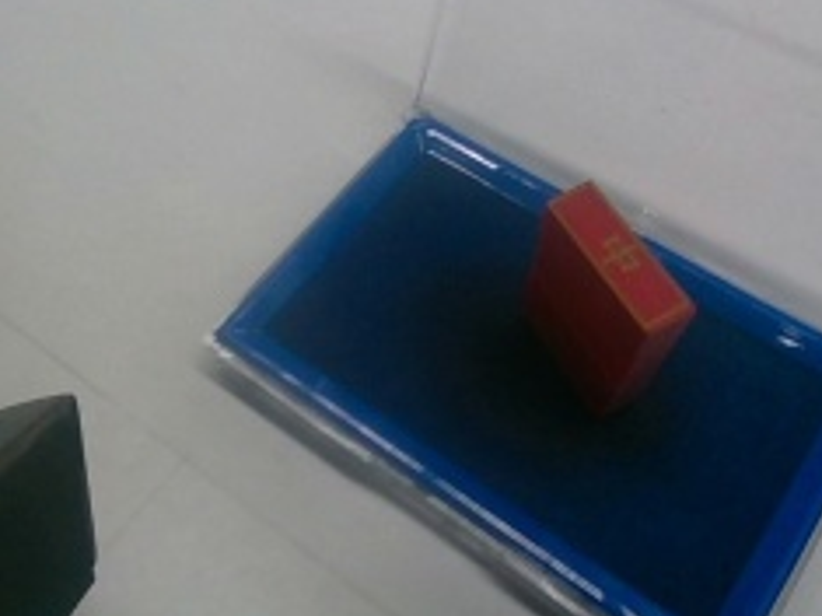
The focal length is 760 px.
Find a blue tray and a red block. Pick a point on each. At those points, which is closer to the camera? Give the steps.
Blue tray: pixel (655, 505), depth ≈ 16.1 cm
Red block: pixel (610, 306), depth ≈ 13.8 cm
Comparison: 13.8 < 16.1
Answer: red block
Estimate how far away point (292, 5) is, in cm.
24.7
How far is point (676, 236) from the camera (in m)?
0.205
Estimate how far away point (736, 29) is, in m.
0.234
